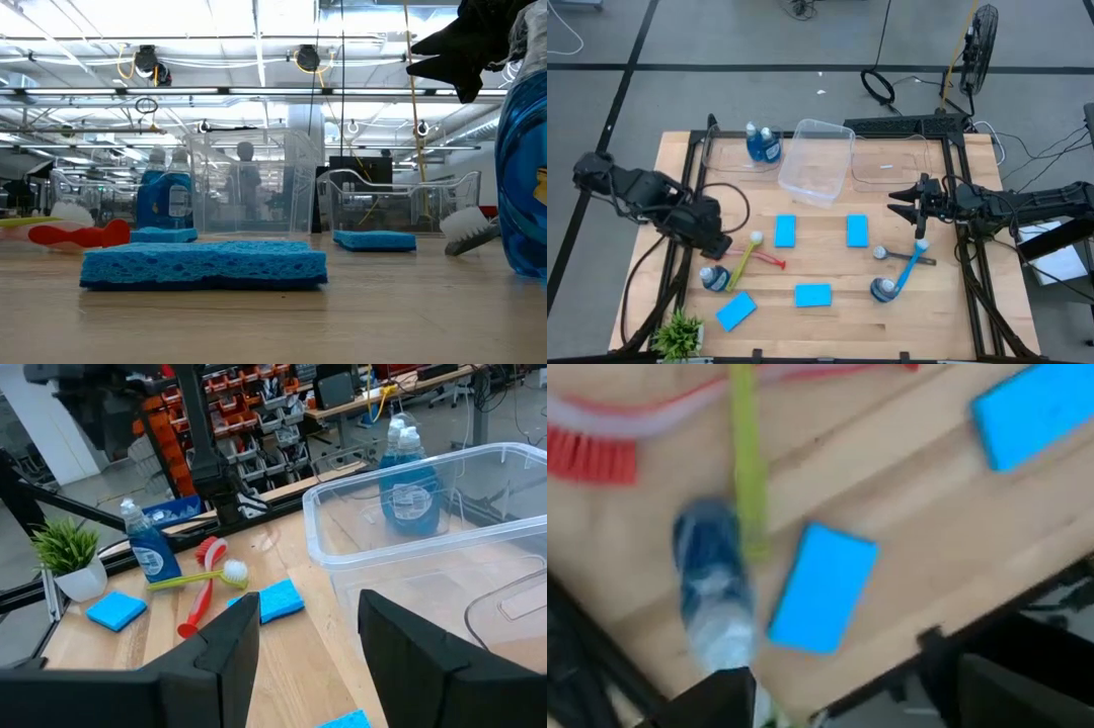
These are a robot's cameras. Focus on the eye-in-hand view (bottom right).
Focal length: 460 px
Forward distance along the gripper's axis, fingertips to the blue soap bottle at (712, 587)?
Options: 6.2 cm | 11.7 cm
11.7 cm
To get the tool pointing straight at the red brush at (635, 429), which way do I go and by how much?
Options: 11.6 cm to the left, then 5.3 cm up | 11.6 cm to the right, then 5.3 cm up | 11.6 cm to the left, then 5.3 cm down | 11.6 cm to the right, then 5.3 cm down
11.6 cm to the left, then 5.3 cm up
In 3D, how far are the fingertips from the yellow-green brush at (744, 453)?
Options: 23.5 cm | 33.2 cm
23.5 cm
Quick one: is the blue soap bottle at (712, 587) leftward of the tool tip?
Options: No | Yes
Yes
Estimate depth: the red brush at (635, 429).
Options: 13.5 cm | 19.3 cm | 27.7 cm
27.7 cm
